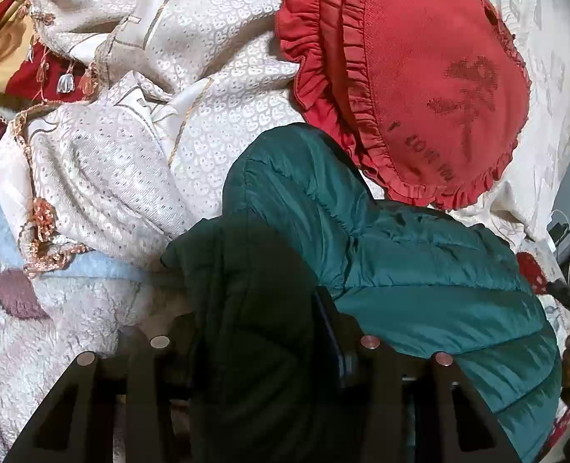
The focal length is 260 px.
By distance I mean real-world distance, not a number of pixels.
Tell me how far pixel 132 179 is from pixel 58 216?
0.149 feet

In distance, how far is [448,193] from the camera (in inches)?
11.52

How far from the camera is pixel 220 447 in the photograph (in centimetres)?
5.1

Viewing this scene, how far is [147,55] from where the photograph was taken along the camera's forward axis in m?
0.16

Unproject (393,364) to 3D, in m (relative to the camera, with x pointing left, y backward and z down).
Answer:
(-0.032, -0.064, 0.038)

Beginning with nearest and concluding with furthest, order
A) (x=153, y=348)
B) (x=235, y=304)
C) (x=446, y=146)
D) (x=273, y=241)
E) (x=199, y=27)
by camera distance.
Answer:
(x=153, y=348) < (x=235, y=304) < (x=273, y=241) < (x=199, y=27) < (x=446, y=146)

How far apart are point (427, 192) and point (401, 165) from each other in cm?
6.3

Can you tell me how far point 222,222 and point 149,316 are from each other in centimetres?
6.0

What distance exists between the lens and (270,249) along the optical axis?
0.11 metres

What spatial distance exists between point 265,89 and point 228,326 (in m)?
0.21

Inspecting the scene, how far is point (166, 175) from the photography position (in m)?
0.14

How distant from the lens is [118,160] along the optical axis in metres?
0.11

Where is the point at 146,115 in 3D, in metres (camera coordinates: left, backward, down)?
(0.088, -0.138, -0.076)

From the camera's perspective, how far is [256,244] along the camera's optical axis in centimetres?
11.1

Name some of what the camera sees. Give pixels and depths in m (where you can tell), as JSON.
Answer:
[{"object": "red cushion", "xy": [425, 81], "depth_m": 0.185}, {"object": "green puffer jacket", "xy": [413, 260]}]

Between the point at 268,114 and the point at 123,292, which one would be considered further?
the point at 268,114

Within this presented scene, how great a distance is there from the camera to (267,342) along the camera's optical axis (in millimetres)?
82

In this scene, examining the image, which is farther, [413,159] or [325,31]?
[413,159]
